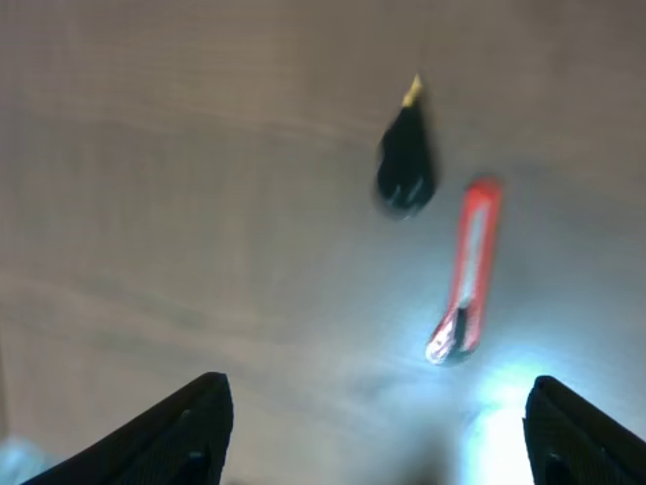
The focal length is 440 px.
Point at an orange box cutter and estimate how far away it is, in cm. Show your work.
Position in the image: (455, 338)
Endpoints: (448, 362), (494, 180)
Span in the image = √((494 - 448)² + (362 - 180)²) = 188 px
Actual span ≈ 15.3 cm
Depth = focal length × actual span / span in the image = 440 × 15.3 / 188 = 35.8 cm
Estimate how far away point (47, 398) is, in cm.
55.6
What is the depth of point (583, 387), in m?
0.339
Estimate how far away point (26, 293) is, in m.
0.530
